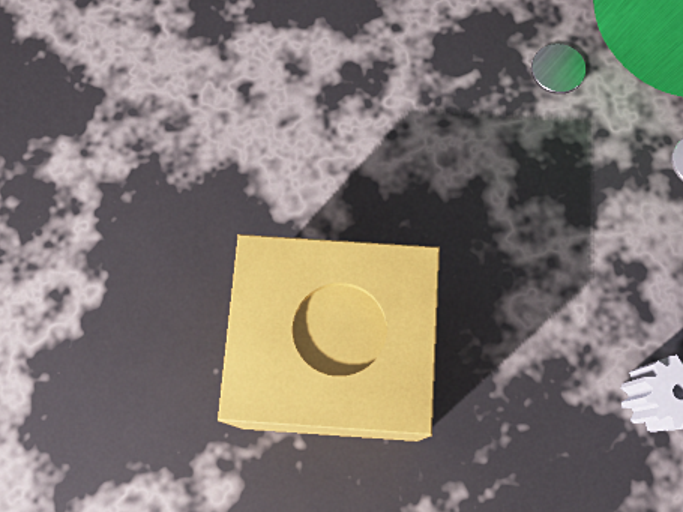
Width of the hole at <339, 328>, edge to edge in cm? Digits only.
2.9
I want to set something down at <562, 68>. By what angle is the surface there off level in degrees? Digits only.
0
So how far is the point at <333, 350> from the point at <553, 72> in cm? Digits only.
15.6
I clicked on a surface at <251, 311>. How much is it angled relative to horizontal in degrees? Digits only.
0
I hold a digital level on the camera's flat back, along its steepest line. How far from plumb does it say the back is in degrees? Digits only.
75
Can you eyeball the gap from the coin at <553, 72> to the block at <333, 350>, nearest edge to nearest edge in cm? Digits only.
9.6
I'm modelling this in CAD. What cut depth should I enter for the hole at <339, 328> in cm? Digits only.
0.4
